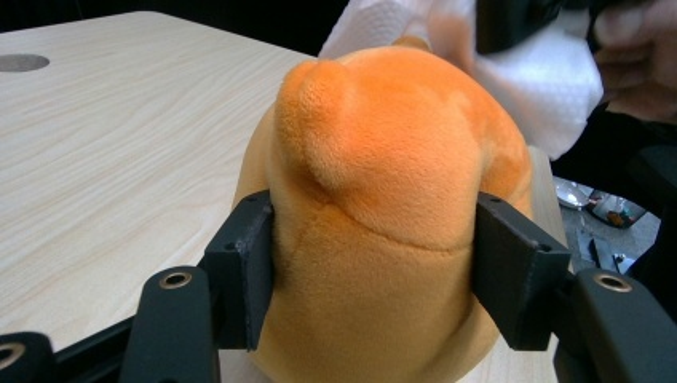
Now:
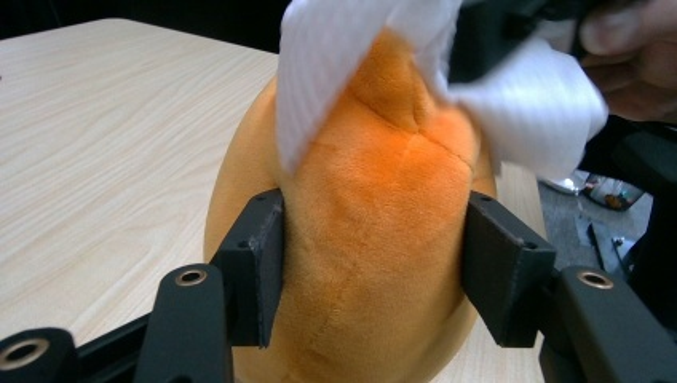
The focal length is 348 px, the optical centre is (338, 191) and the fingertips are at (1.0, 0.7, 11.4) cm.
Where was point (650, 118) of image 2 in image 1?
[660, 118]
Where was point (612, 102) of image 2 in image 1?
[625, 100]
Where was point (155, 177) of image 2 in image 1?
[201, 161]
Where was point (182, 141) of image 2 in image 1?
[223, 129]
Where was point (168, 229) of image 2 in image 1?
[217, 208]
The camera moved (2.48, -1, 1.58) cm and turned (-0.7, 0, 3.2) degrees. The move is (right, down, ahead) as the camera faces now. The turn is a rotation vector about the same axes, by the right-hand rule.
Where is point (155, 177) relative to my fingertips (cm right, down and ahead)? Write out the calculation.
In image 1: (201, 161)
Lens distortion: small
Corrected for the turn = (201, 161) rotated by (0.7, 0, -3.2) degrees = (199, 164)
Shift in x = 199 - 155 = 44 px
Pixels from centre = 199 - 338 = -139 px
Depth = (focal length * move right - pixels from centre * move ahead) / shift = (348 * 2.48 - (-139) * 1.58) / 44 = (863.04 - (-219.62)) / 44 = 1082.66 / 44 = 24.6 cm
Right of the camera = (x - centre x) * depth / focal length = (155 - 338) * 24.6 / 348 = -12.9 cm
Down from the camera = (y - centre y) * depth / focal length = (177 - 191) * 24.6 / 348 = -1.0 cm
Offset = (right, down, depth) - fingertips = (-12.9, -1.0, 24.6) - (1.0, 0.7, 11.4) = (-13.9, -1.7, 13.2) cm
Between the fingers? no
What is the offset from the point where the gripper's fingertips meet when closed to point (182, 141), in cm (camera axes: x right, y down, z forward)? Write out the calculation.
In image 1: (223, 129)
Lens distortion: small
Corrected for the turn = (223, 129) rotated by (0.7, 0, -3.2) degrees = (219, 131)
Shift in x = 219 - 182 = 37 px
Pixels from centre = 219 - 338 = -119 px
Depth = (focal length * move right - pixels from centre * move ahead) / shift = (348 * 2.48 - (-119) * 1.58) / 37 = (863.04 - (-188.02)) / 37 = 1051.06 / 37 = 28.4 cm
Right of the camera = (x - centre x) * depth / focal length = (182 - 338) * 28.4 / 348 = -12.7 cm
Down from the camera = (y - centre y) * depth / focal length = (141 - 191) * 28.4 / 348 = -4.1 cm
Offset = (right, down, depth) - fingertips = (-12.7, -4.1, 28.4) - (1.0, 0.7, 11.4) = (-13.7, -4.8, 17.0) cm
Between the fingers? no
